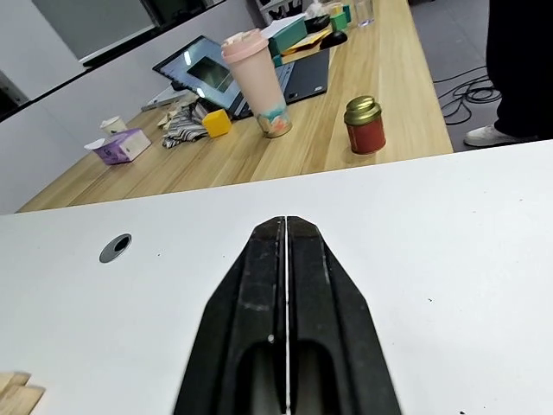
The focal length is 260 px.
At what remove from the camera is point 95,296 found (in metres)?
0.387

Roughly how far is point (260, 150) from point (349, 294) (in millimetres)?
527

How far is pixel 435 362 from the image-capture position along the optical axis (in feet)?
0.632

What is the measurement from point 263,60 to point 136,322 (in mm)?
469

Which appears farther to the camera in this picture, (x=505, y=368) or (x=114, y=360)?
(x=114, y=360)

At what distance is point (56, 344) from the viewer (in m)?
0.345

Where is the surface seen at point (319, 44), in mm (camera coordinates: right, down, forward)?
(144, -658, 1011)

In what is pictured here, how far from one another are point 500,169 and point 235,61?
16.81 inches

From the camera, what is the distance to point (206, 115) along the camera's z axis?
2.459ft

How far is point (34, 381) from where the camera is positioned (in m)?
0.311

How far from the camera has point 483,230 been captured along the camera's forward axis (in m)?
0.248

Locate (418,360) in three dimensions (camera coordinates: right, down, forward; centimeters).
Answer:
(10.3, 10.8, 19.7)

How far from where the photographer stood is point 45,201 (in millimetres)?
851

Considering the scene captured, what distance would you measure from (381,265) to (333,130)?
1.073 feet

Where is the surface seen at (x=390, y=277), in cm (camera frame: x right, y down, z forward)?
(10.3, 5.8, 24.9)

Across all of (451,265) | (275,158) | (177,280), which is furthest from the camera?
(275,158)

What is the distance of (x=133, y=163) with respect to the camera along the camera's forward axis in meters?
0.789

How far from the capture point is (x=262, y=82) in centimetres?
49.7

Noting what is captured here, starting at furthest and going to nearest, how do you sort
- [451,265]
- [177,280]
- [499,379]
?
[177,280] → [451,265] → [499,379]

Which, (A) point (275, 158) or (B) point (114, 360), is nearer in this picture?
(B) point (114, 360)

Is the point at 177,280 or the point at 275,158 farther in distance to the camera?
the point at 275,158

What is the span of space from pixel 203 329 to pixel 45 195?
1.148 metres

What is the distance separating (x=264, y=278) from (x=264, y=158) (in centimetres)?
48.3
